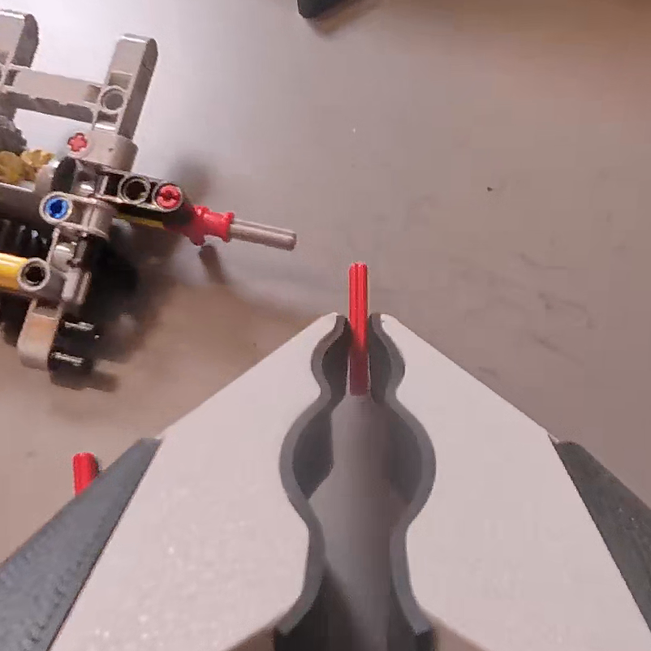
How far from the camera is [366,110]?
0.191m

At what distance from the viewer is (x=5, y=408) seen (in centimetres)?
16.2

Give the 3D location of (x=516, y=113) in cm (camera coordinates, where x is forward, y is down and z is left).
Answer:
(18.8, -5.9, -5.5)

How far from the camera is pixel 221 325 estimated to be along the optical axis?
16.8cm

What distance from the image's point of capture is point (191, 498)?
3.36 inches

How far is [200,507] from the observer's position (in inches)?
3.29

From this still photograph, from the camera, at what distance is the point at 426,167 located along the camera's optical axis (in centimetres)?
18.3

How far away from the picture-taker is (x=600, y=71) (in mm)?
192

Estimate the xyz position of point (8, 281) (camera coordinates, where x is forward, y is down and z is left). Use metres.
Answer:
(0.152, -0.009, 0.070)

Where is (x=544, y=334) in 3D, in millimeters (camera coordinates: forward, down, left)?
(161, 3, -55)

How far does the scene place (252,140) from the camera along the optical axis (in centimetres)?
19.0

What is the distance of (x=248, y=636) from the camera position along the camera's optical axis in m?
0.066
